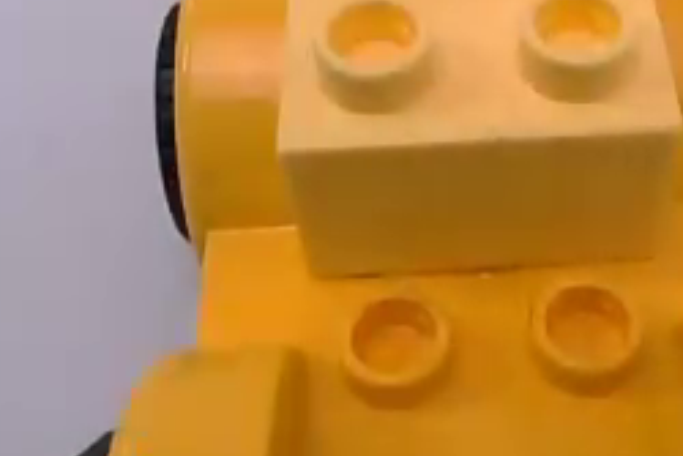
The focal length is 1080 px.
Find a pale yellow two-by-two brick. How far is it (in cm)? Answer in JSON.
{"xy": [482, 113], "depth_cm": 8.2}
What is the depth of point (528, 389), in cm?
8.5
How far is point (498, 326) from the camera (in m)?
0.089
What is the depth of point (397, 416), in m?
0.084
